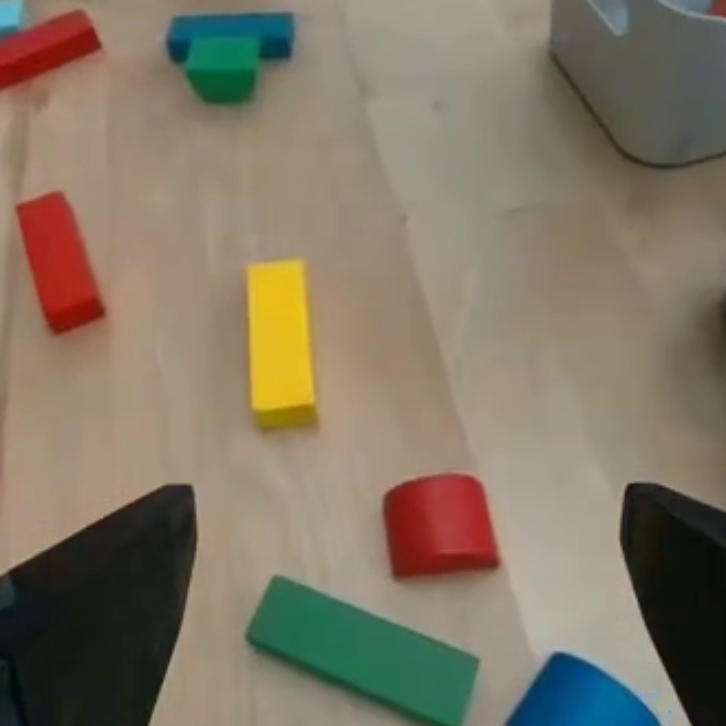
I'd like to know the width of the red half-round block. Tell me briefly.
=> About 3.6 cm.
What's the green bar's width? Tell me briefly.
=> Roughly 2.4 cm.
how far apart the small blue cylinder at (583, 713) and the red half-round block at (442, 526)
Tell me briefly.
=> Roughly 7.0 cm in a straight line.
How long is the green bar at its longest point? Tell me briefly.
=> I'd put the green bar at 7.4 cm.
